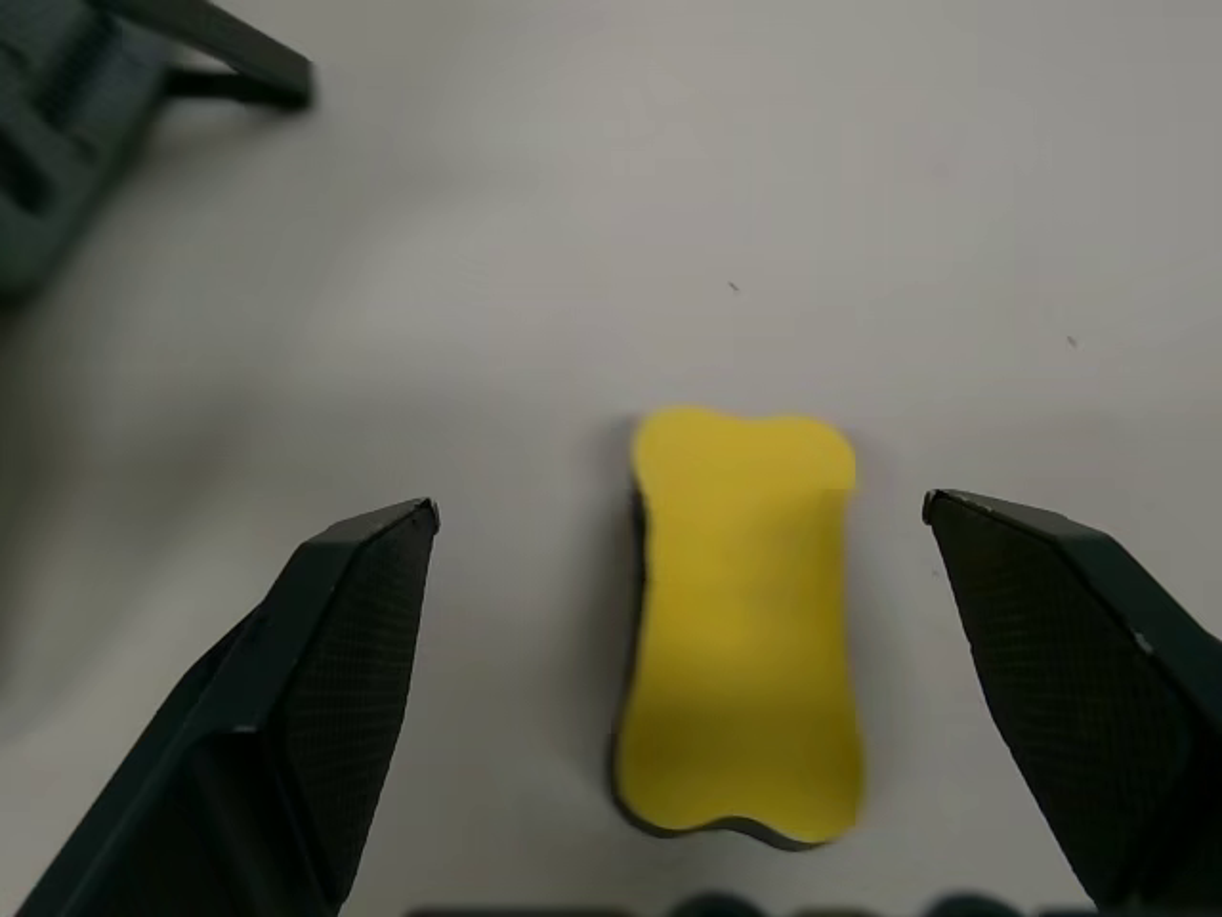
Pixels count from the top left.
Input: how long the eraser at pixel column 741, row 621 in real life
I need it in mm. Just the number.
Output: 68
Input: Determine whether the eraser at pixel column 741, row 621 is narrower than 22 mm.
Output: no
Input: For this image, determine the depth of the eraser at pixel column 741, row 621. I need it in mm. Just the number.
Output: 119
